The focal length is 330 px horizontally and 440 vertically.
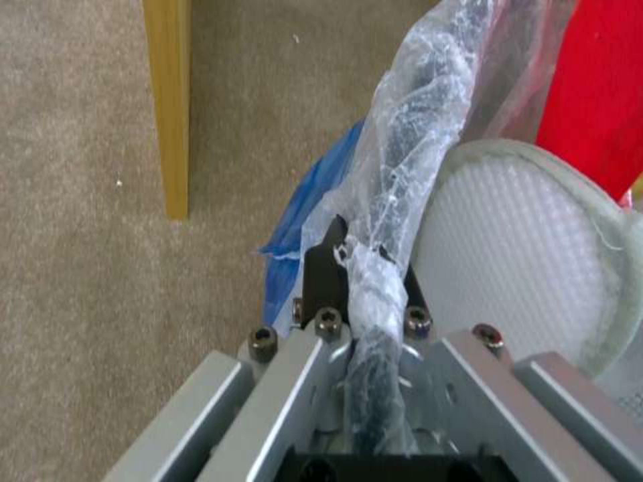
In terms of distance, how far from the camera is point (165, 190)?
374mm

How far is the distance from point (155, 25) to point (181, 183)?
0.144m

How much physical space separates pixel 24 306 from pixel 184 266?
156 millimetres

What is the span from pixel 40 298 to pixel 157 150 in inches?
7.20

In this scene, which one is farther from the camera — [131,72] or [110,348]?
[131,72]

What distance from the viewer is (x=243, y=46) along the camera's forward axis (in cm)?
54.9

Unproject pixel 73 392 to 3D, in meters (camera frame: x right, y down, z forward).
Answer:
(-0.242, 0.110, 0.316)

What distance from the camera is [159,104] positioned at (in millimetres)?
298

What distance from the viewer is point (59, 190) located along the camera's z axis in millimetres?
380

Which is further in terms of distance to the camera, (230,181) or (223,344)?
(230,181)

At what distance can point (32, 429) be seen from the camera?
0.979 feet

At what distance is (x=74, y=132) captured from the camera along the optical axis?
41.0 centimetres

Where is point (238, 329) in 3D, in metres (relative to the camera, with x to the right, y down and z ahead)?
(-0.096, 0.076, 0.385)

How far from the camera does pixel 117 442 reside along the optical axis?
0.312m

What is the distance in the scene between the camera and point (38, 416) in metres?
0.303

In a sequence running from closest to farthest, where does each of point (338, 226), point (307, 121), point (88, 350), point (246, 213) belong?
point (338, 226)
point (88, 350)
point (246, 213)
point (307, 121)

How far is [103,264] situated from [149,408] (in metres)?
0.135
